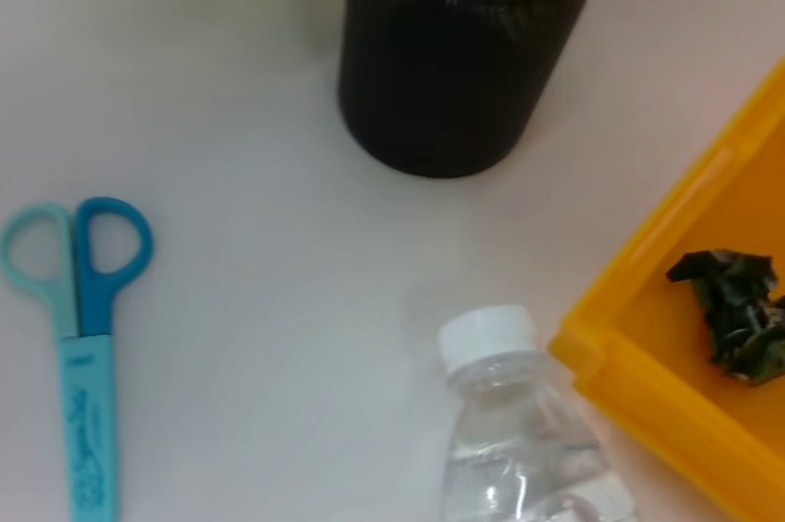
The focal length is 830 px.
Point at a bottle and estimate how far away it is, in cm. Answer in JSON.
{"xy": [443, 78], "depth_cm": 28.7}
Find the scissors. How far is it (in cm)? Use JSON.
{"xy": [78, 297], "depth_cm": 29.3}
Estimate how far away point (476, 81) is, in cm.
28.6
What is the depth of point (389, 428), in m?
0.289
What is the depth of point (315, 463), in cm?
28.2
